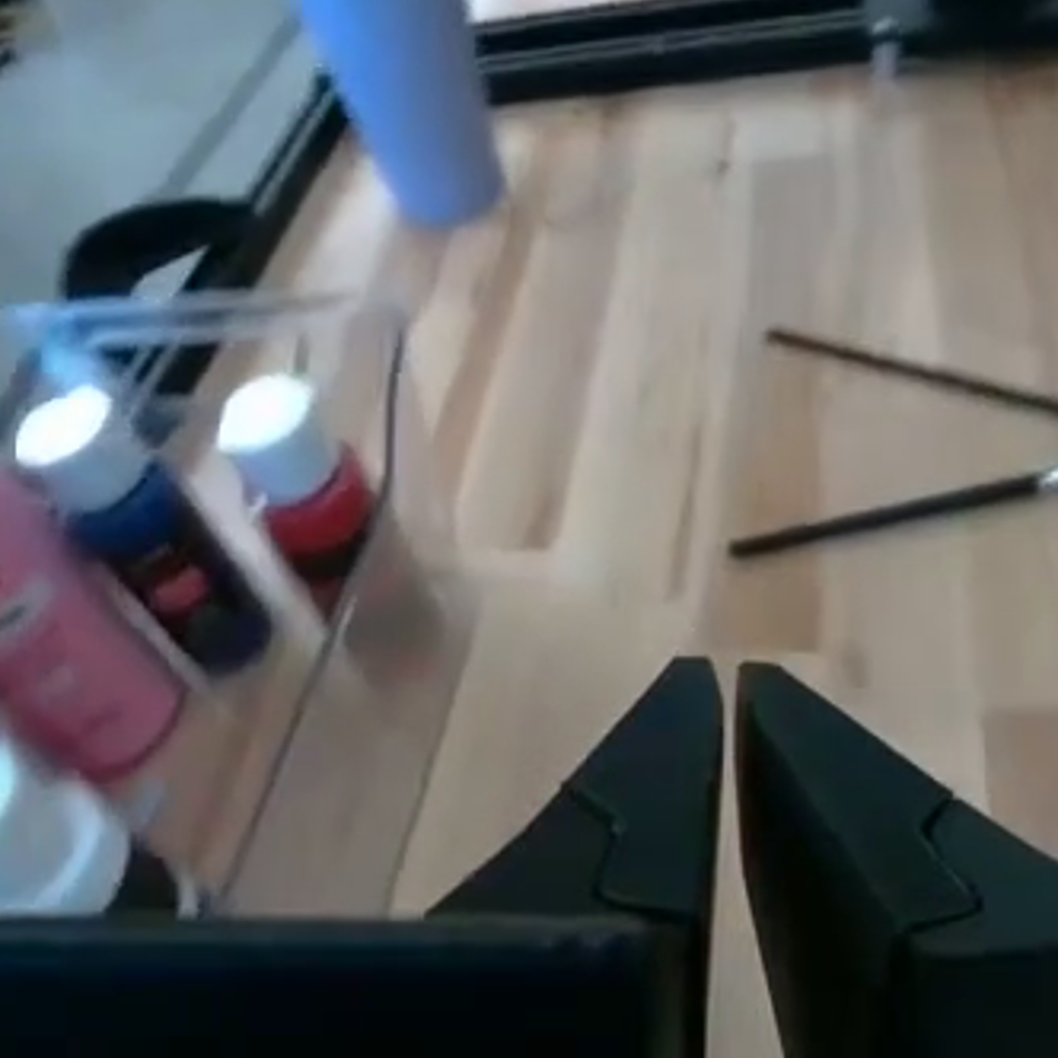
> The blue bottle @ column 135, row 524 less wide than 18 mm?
no
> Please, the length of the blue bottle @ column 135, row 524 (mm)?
102 mm
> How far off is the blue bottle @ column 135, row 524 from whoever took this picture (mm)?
294 mm
